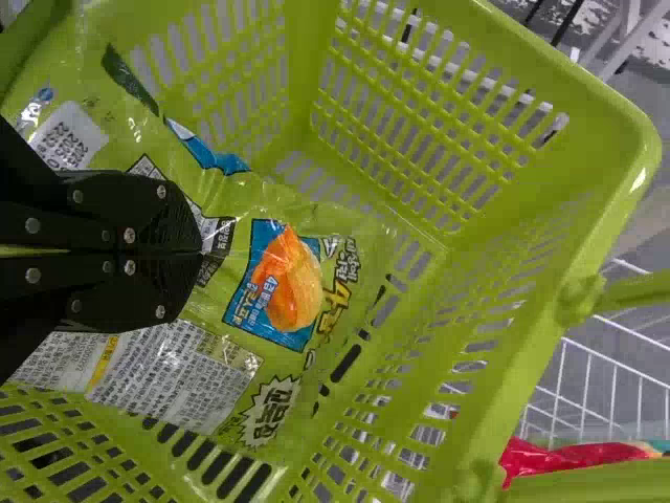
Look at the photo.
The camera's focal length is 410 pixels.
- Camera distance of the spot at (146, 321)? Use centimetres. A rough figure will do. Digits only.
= 13
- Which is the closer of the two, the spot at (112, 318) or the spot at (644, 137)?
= spot at (112, 318)
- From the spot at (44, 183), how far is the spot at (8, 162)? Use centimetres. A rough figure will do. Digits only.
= 1
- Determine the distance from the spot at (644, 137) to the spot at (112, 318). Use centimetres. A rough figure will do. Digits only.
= 24
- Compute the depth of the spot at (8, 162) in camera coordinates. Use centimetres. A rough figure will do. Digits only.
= 9
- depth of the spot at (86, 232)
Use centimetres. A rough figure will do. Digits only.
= 11
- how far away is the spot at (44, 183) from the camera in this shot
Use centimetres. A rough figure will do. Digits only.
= 10
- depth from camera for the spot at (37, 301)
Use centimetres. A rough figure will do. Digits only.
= 10
